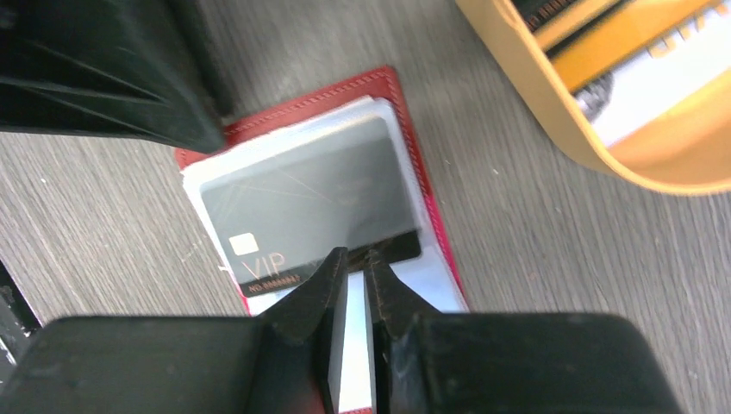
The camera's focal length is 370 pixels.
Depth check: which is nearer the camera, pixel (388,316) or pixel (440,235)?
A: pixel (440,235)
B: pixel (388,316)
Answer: B
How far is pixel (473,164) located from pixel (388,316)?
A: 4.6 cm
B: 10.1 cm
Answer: B
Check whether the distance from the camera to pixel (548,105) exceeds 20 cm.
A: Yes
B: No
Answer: B
